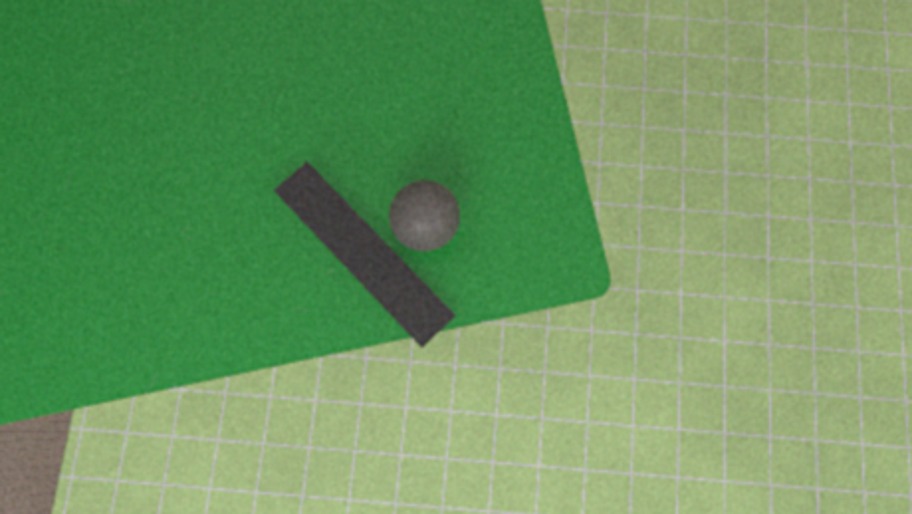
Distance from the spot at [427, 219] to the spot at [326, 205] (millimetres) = 78
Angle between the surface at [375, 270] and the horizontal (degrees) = 0
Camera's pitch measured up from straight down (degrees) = 13
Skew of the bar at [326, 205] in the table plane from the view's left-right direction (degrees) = 46
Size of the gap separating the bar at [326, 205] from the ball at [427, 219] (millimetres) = 10
